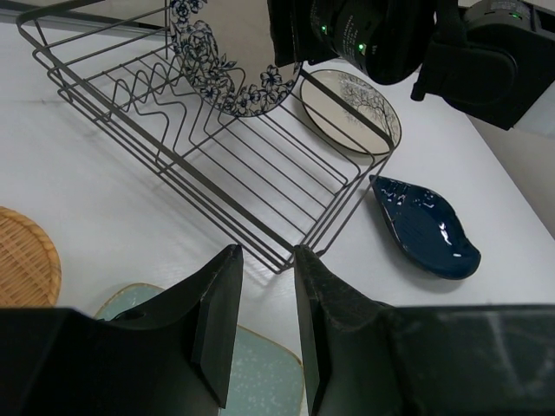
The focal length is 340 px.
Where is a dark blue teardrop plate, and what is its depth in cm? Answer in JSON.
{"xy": [425, 224], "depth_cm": 52.2}
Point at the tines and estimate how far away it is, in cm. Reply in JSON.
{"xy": [229, 71], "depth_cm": 45.0}
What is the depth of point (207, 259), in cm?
39.3
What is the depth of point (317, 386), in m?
0.076
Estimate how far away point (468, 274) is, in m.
0.498
